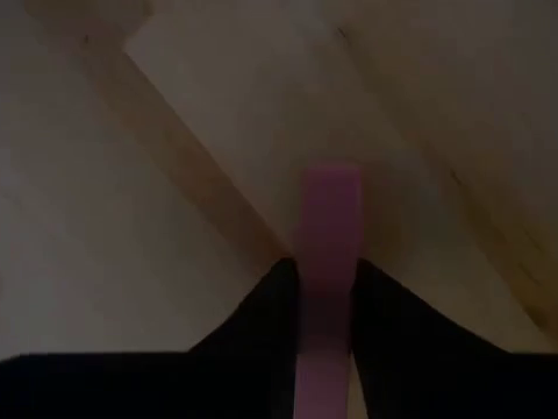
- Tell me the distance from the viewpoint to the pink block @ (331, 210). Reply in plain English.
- The range from the camera to the pink block @ (331, 210) is 9 cm.
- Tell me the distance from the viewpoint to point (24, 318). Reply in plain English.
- The range from the camera to point (24, 318) is 14 cm.
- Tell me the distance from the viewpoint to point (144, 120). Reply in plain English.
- The range from the camera to point (144, 120) is 11 cm.
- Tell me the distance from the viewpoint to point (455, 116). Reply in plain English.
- The range from the camera to point (455, 116) is 10 cm.
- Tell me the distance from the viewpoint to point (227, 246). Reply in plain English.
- The range from the camera to point (227, 246) is 12 cm.
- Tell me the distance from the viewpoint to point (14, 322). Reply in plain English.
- The range from the camera to point (14, 322) is 14 cm.
